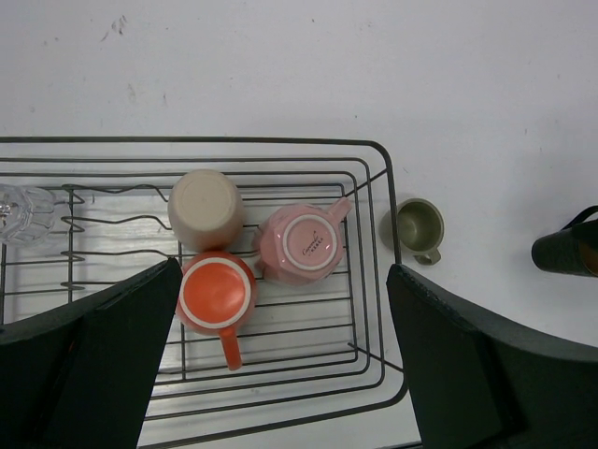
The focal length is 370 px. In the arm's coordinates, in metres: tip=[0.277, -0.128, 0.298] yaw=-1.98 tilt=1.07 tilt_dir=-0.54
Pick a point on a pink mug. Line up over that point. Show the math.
Pink mug: pixel (297, 242)
Where the gripper would land: (247, 281)
Gap right in the picture ≈ 0.040 m
Gap up in the picture ≈ 0.033 m
Picture right, in the arm's axes = (cos(yaw), sin(yaw)) = (cos(-1.98), sin(-1.98)) = (-0.398, -0.917)
Picture up, in the arm's axes = (-sin(yaw), cos(yaw)) = (0.917, -0.398)
Move = gap right × picture right + gap up × picture up = 0.040 × (-0.398, -0.917) + 0.033 × (0.917, -0.398) = (0.014, -0.050) m
Goal = tip + move = (0.277, -0.128) + (0.014, -0.050) = (0.291, -0.178) m
Distance to move = √(0.014² + (-0.050)²) = 0.052 m
Lined up before moving (within 0.02 m)? 0.052 ≥ 0.02, so no
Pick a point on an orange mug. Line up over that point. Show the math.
Orange mug: pixel (219, 287)
Where the gripper would land: (247, 281)
Gap right in the picture ≈ -0.023 m
Gap up in the picture ≈ -0.005 m
Picture right, in the arm's axes = (cos(yaw), sin(yaw)) = (cos(-1.98), sin(-1.98)) = (-0.398, -0.917)
Picture up, in the arm's axes = (-sin(yaw), cos(yaw)) = (0.917, -0.398)
Move = gap right × picture right + gap up × picture up = -0.023 × (-0.398, -0.917) + (-0.005) × (0.917, -0.398) = (0.005, 0.023) m
Goal = tip + move = (0.277, -0.128) + (0.005, 0.023) = (0.282, -0.105) m
Distance to move = √(0.005² + 0.023²) = 0.024 m
Lined up before moving (within 0.02 m)? 0.024 ≥ 0.02, so no
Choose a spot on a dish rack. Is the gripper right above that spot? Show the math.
Dish rack: pixel (316, 365)
Where the gripper would land: (247, 281)
Gap right in the picture ≈ 0.094 m
Gap up in the picture ≈ -0.092 m
Picture right, in the arm's axes = (cos(yaw), sin(yaw)) = (cos(-1.98), sin(-1.98)) = (-0.398, -0.917)
Picture up, in the arm's axes = (-sin(yaw), cos(yaw)) = (0.917, -0.398)
Move = gap right × picture right + gap up × picture up = 0.094 × (-0.398, -0.917) + (-0.092) × (0.917, -0.398) = (-0.122, -0.050) m
Goal = tip + move = (0.277, -0.128) + (-0.122, -0.050) = (0.155, -0.178) m
Distance to move = √((-0.122)² + (-0.050)²) = 0.132 m
Lined up (within 0.02 m)? 0.132 ≥ 0.02, so no
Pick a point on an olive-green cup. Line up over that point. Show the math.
Olive-green cup: pixel (420, 224)
Where the gripper would land: (247, 281)
Gap right in the picture ≈ 0.225 m
Gap up in the picture ≈ 0.079 m
Picture right, in the arm's axes = (cos(yaw), sin(yaw)) = (cos(-1.98), sin(-1.98)) = (-0.398, -0.917)
Picture up, in the arm's axes = (-sin(yaw), cos(yaw)) = (0.917, -0.398)
Move = gap right × picture right + gap up × picture up = 0.225 × (-0.398, -0.917) + 0.079 × (0.917, -0.398) = (-0.017, -0.238) m
Goal = tip + move = (0.277, -0.128) + (-0.017, -0.238) = (0.260, -0.366) m
Distance to move = √((-0.017)² + (-0.238)²) = 0.239 m
Lined up before moving (within 0.02 m)? 0.239 ≥ 0.02, so no
